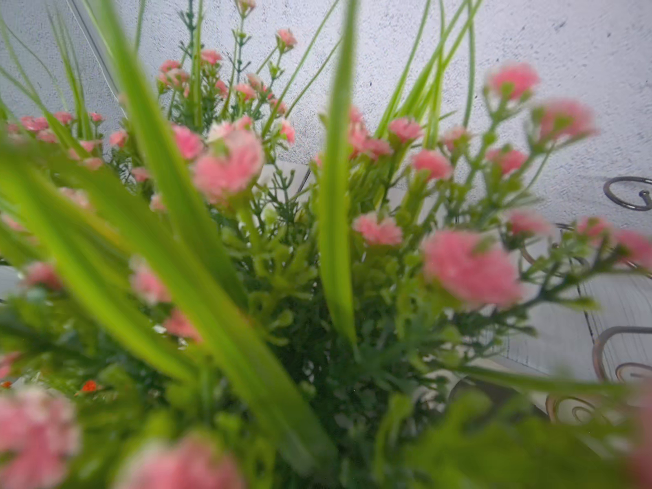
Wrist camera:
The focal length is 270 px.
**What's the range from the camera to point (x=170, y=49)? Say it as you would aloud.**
eighteen inches

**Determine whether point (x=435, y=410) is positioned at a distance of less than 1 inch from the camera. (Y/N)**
N

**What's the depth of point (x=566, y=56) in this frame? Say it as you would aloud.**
ten inches

